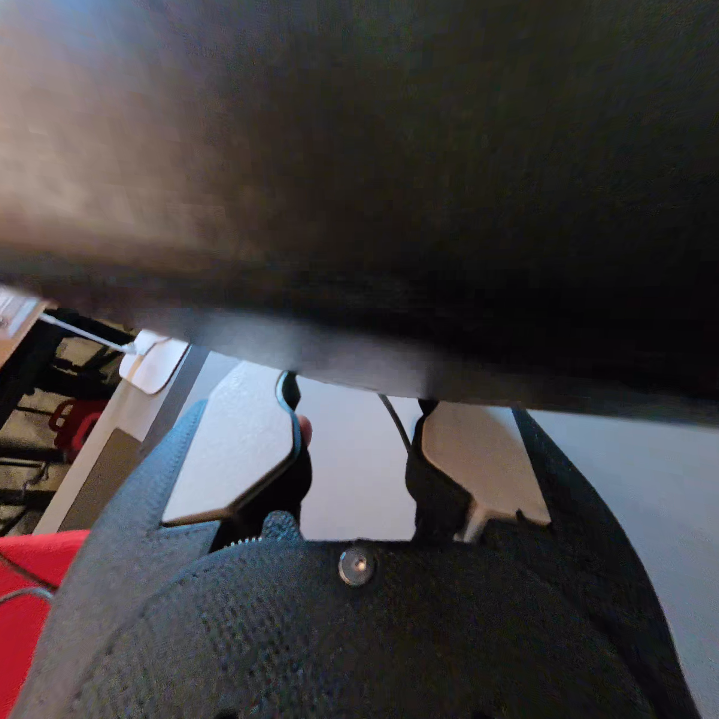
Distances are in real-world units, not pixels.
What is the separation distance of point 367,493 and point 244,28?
0.231m

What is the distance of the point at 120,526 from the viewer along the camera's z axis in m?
0.059

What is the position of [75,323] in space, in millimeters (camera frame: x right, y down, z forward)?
(-1332, -168, 1413)

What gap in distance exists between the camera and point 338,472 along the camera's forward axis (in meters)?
0.237

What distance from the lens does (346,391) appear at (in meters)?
0.265

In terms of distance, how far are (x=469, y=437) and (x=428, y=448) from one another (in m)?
0.012

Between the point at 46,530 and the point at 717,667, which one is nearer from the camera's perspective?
the point at 717,667

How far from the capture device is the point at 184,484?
0.066 m

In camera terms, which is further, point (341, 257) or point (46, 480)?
point (46, 480)

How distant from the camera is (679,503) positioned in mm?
145

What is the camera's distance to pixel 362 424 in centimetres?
24.5

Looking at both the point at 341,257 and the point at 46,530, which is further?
the point at 46,530

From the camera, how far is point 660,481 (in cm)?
15.1

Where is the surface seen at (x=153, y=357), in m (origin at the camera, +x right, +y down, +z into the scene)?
(-0.312, -0.003, 0.456)

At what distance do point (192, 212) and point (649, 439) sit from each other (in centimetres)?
22.0

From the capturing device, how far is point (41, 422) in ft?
7.823

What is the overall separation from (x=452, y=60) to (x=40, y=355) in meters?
1.742

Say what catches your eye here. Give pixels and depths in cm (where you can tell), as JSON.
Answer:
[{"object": "thin black cable", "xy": [395, 416]}, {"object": "grey tabletop", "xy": [622, 486], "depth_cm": 15.7}, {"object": "big dark hub", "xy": [447, 233], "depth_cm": 3.2}]
